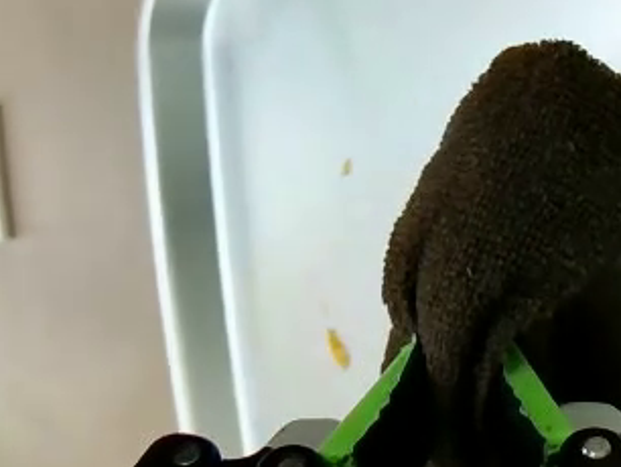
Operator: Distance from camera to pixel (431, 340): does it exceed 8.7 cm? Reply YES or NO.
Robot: YES
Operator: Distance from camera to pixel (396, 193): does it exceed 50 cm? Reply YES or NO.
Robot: NO
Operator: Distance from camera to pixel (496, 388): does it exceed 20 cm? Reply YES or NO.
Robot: NO
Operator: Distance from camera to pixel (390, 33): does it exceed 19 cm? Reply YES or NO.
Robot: YES
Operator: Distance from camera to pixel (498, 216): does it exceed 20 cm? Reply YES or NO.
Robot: NO
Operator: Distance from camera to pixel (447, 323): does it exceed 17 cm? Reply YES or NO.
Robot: NO
